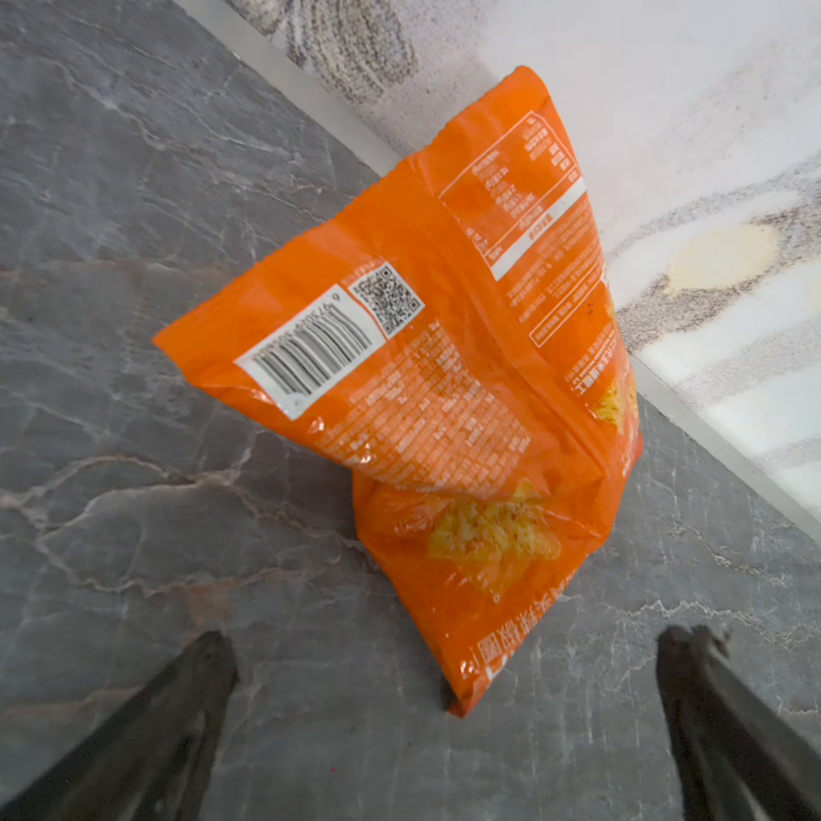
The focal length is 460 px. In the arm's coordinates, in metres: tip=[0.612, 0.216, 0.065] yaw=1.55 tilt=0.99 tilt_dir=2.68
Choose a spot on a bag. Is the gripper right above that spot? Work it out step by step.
Bag: pixel (417, 340)
Spot straight below the gripper: (356, 647)
Error right in the picture ≈ -0.007 m, after correcting for the viewing angle (in raw pixels, the point is right of the landing spot)
Error up in the picture ≈ 0.068 m
Picture right, in the arm's axes = (cos(yaw), sin(yaw)) = (cos(1.55), sin(1.55)) = (0.021, 1.000)
Picture up, in the arm's axes = (-sin(yaw), cos(yaw)) = (-1.000, 0.021)
Move = error right * picture right + error up * picture up = -0.007 * (0.021, 1.000) + 0.068 * (-1.000, 0.021) = (-0.068, -0.006) m
New position = tip + move = (0.612, 0.216) + (-0.068, -0.006) = (0.544, 0.210) m
Length of the move = sqrt((-0.068)^2 + (-0.006)^2) = 0.068 m
Lined up (within 0.02 m)? 0.068 >= 0.02, so no
